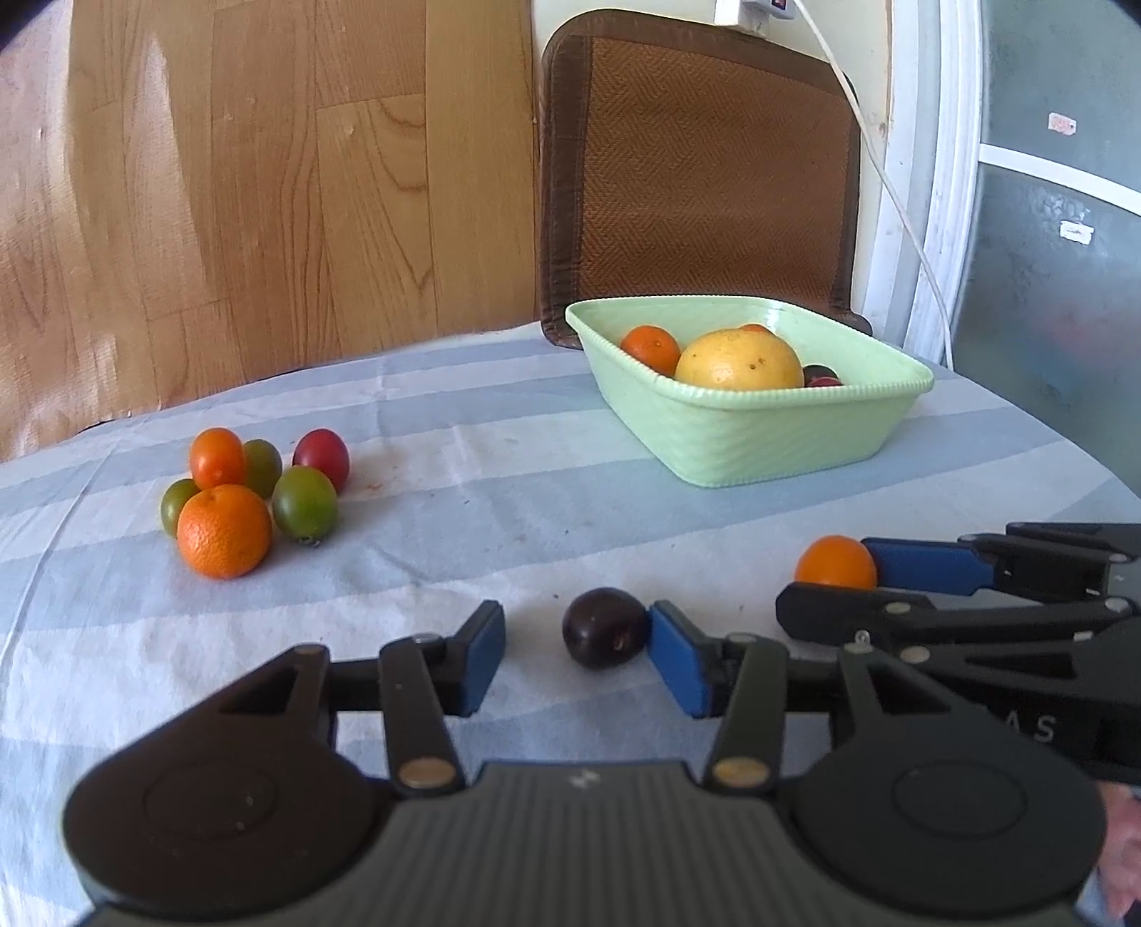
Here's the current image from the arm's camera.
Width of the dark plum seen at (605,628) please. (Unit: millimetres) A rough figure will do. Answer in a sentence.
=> The physical width of the dark plum seen at (605,628) comes out to 26 mm.
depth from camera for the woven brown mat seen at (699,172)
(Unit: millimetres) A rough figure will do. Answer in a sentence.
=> The depth of the woven brown mat seen at (699,172) is 425 mm.
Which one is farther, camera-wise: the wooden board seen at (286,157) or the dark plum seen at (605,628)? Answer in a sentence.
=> Checking the wooden board seen at (286,157) against the dark plum seen at (605,628), the farther from the camera turns out to be the wooden board.
